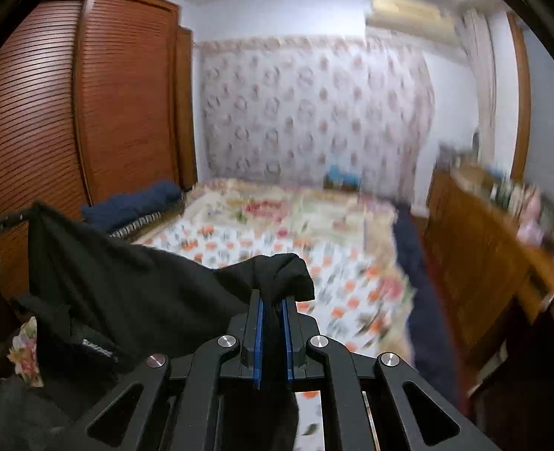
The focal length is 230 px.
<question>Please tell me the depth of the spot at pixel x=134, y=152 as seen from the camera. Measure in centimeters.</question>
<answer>It's about 97.5 cm away.</answer>
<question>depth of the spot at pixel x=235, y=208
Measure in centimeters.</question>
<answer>About 139.2 cm from the camera.</answer>
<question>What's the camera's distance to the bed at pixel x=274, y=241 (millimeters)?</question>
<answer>Depth: 601 mm.</answer>
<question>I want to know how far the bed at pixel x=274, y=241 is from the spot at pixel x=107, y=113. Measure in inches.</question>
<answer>It comes to 37.1 in.</answer>
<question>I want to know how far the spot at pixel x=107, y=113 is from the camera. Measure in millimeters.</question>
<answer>Maybe 737 mm.</answer>
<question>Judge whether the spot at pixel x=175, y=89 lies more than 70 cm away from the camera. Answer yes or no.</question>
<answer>Yes.</answer>
